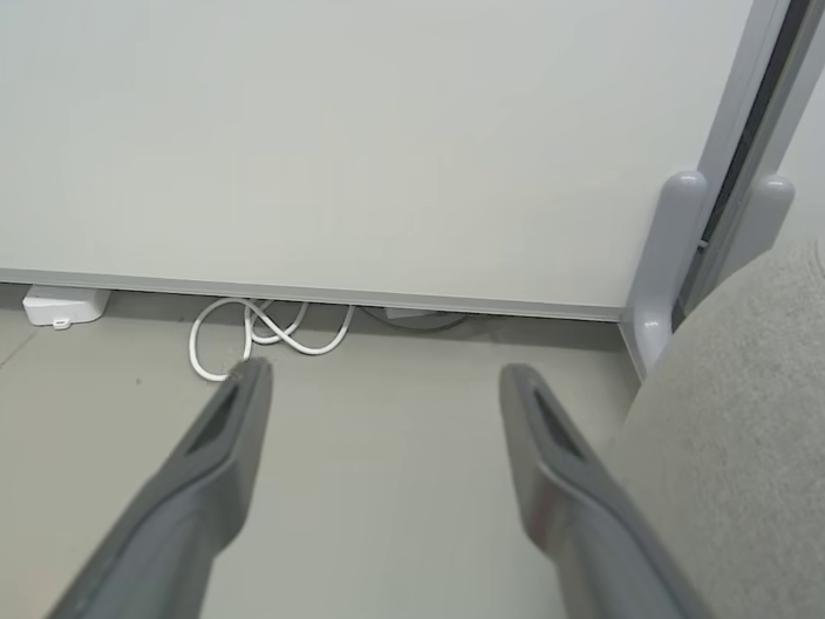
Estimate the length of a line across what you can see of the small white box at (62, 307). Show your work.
Real size ≈ 9.9 cm
Opposite edges: (23, 305), (103, 310)
Apparent size = √((103 − 23)² + (310 − 305)²) = 80 px
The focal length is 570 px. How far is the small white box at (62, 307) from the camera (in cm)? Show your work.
Distance = focal length × real size ÷ apparent size = 570 × 9.9 ÷ 80 = 70.5 cm
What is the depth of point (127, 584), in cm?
6.5
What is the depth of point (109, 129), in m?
0.57
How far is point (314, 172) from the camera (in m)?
0.58
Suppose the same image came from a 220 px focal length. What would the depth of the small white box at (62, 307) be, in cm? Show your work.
Distance = focal length × real size ÷ apparent size = 220 × 9.9 ÷ 80 = 27.2 cm
